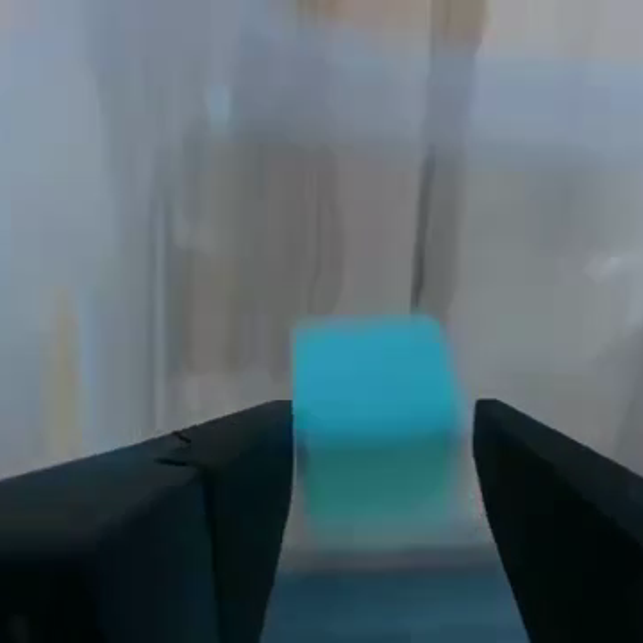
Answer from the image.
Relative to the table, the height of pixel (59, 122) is 0.0 in.
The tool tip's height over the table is 2.6 in.
